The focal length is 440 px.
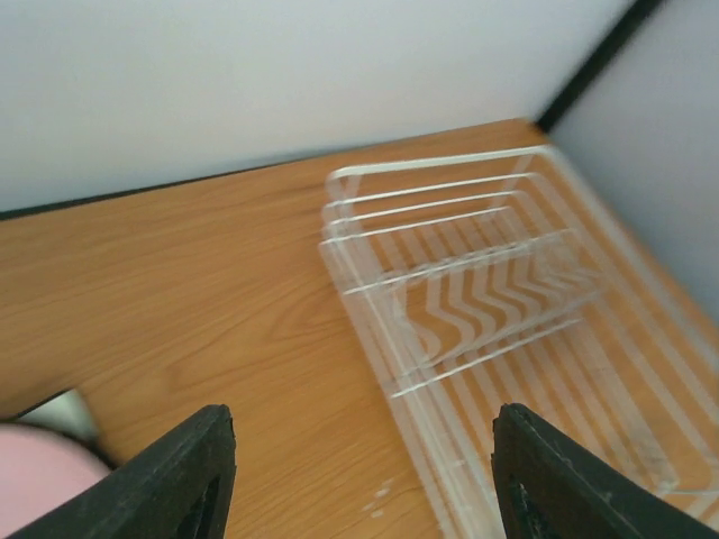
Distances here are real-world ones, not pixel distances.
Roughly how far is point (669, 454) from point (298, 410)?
0.421 meters

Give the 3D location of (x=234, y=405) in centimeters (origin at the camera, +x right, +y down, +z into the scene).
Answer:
(-10.3, 11.4, 37.1)

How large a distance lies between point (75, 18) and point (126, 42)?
3.5 centimetres

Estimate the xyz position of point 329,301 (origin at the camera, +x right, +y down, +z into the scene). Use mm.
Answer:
(-27, 32, 455)

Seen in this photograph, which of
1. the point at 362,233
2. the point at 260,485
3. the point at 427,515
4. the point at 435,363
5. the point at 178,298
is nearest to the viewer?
the point at 260,485

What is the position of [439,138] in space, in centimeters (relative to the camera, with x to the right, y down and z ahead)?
(12.7, -20.0, 66.3)

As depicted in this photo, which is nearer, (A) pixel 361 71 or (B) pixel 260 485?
(B) pixel 260 485

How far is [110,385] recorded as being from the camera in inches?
13.77

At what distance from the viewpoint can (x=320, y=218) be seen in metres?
0.509

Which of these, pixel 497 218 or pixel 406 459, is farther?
pixel 497 218

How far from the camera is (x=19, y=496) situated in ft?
0.861

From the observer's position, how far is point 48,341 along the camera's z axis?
1.156 ft

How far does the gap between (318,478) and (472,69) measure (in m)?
0.527

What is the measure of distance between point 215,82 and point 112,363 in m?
0.263

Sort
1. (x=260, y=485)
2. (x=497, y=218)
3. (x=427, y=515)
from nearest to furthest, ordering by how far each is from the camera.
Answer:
(x=260, y=485) < (x=427, y=515) < (x=497, y=218)

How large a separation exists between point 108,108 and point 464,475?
17.81 inches

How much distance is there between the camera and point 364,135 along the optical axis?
0.585 metres

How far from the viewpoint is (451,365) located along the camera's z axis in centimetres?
45.9

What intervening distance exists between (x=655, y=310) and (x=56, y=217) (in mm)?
738

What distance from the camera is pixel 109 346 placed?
36.5 cm

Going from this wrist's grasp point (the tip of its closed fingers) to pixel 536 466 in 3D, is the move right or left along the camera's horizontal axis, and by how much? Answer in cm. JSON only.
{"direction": "right", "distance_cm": 2.9}

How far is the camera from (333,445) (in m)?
0.380

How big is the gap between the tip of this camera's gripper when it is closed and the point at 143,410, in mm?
315

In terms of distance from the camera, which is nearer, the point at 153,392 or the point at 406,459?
the point at 153,392

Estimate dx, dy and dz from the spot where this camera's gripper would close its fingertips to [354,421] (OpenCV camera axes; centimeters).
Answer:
(-0.3, 10.1, 30.1)

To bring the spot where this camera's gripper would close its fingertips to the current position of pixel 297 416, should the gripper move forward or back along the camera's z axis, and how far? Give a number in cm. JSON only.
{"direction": "forward", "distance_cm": 28.8}

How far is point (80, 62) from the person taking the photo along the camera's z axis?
0.329m
